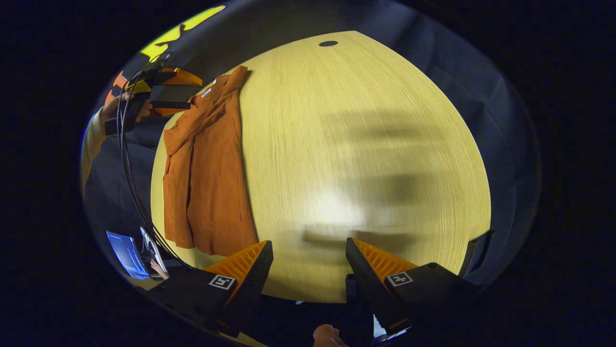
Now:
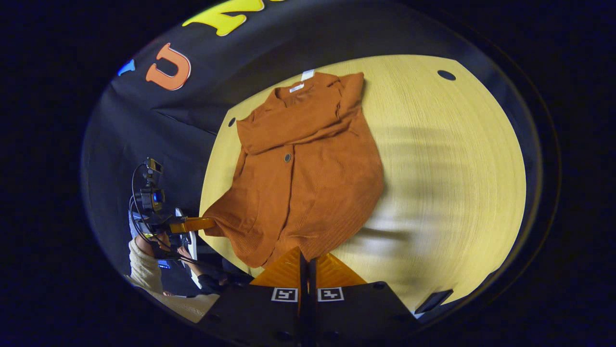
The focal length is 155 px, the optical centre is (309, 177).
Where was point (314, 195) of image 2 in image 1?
[201, 169]
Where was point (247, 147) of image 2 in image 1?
[168, 149]
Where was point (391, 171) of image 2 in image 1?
[250, 132]
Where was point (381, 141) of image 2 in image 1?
[246, 112]
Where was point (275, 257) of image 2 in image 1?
[188, 234]
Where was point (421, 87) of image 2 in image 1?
[294, 60]
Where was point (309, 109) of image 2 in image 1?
[206, 106]
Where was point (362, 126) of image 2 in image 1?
[233, 105]
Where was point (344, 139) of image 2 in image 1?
[222, 120]
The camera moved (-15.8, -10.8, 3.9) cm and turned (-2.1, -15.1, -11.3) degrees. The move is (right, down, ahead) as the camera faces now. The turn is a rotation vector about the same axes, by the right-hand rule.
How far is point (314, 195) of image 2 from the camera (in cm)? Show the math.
Match in image 1: (201, 169)
Lens distortion: too large to triangulate
Estimated depth ≈ 29.3 cm
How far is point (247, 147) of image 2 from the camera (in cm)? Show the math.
Match in image 1: (168, 149)
Lens distortion: too large to triangulate
Estimated depth ≈ 43.6 cm
